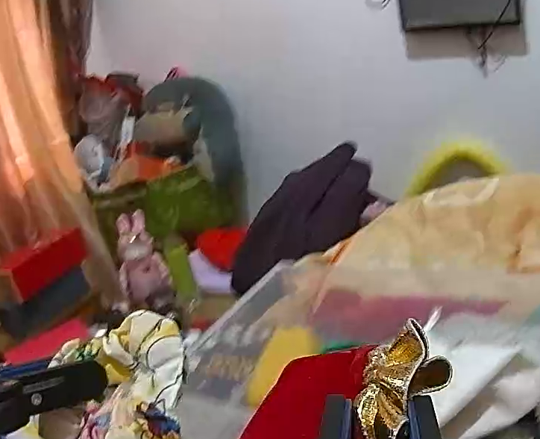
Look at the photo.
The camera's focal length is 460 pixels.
**Question:** How far back from the lens is pixel x=496, y=145, in m? A rough figure will do.
**Answer:** 1.4 meters

**Question:** Can you see the bin?
**Answer:** yes

**Question:** How far does pixel x=71, y=291 lie from the point of view of this shot, in m? A rough figure will do.
**Answer:** 1.2 meters

**Question:** From the viewpoint of this shot, is the red velvet pouch under 0.08 meters away?
**Answer:** no

